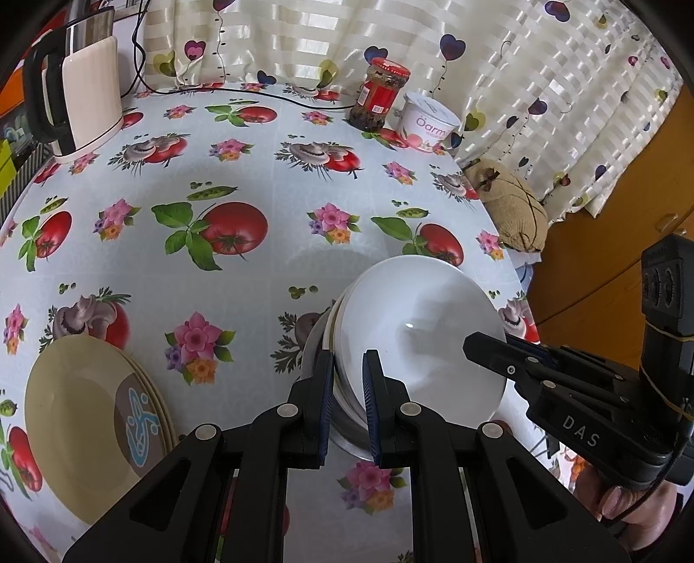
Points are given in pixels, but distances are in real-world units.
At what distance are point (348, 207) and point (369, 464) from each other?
263 millimetres

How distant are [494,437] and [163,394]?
206mm

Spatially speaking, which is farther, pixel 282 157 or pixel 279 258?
pixel 282 157

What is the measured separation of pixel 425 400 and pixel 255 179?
27.8 centimetres

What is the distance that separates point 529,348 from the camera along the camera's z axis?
0.138m

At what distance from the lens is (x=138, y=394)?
4.89 inches

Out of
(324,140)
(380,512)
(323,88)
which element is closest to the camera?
(380,512)

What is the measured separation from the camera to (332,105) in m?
0.431

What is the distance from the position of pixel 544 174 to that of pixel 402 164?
26.18 inches

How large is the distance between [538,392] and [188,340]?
0.746ft

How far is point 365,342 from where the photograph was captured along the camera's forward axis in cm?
15.3

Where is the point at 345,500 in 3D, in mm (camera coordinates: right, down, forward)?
(0, 162, 160)

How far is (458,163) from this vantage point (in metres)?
0.639

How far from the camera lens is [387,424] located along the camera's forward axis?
73 mm

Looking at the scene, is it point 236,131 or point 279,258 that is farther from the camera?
point 236,131

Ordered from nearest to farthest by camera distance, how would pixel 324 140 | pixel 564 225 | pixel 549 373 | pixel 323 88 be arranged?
pixel 549 373
pixel 324 140
pixel 323 88
pixel 564 225

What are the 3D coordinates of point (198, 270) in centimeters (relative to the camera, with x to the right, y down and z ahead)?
(-12.8, -1.8, 20.8)

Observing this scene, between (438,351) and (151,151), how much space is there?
1.324 ft

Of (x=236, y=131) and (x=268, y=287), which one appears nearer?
(x=268, y=287)

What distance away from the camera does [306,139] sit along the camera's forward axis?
343 mm

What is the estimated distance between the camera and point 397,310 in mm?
165

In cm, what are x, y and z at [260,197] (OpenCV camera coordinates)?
(-9.1, -10.1, 26.5)

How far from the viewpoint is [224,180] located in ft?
0.857
